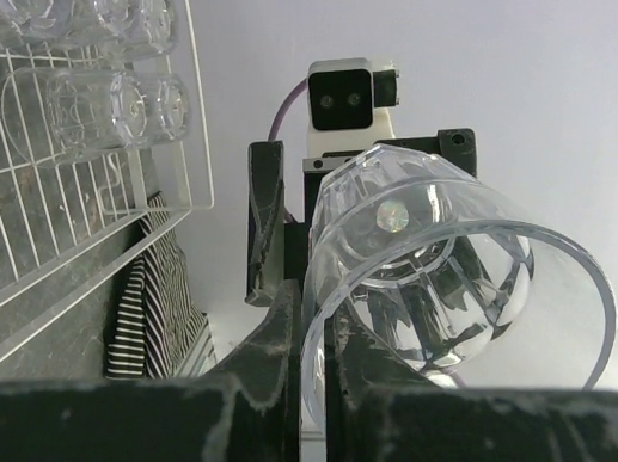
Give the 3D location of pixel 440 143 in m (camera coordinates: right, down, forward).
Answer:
(0.077, -0.051, 0.270)

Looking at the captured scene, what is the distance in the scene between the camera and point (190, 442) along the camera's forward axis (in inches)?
1.41

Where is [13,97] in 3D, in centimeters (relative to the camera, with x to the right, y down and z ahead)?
(-27.2, -12.3, 43.0)

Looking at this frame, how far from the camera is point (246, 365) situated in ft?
0.266

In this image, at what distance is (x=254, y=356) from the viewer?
0.282 feet

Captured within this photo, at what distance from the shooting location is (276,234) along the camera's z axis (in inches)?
9.42

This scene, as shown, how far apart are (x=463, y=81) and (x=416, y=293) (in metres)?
0.590

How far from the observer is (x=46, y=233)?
467 mm

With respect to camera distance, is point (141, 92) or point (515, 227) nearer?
point (515, 227)

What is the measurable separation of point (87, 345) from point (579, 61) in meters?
0.738

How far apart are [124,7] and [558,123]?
604mm

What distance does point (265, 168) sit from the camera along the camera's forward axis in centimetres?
27.4

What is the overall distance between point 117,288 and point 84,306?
67mm

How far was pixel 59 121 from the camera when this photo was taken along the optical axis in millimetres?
367

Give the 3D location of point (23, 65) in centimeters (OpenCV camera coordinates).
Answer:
(-27.2, -15.8, 44.5)

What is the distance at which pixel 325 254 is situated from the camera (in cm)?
13.3

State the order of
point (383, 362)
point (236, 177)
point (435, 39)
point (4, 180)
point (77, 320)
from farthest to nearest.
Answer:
point (236, 177) → point (435, 39) → point (77, 320) → point (4, 180) → point (383, 362)

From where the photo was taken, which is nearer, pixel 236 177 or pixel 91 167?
pixel 91 167

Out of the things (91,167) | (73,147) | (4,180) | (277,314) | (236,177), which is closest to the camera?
(277,314)

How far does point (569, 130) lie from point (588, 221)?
15.8 cm

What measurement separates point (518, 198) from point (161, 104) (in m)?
0.567

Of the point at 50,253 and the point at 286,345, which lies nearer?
the point at 286,345

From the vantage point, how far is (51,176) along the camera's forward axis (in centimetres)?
47.9
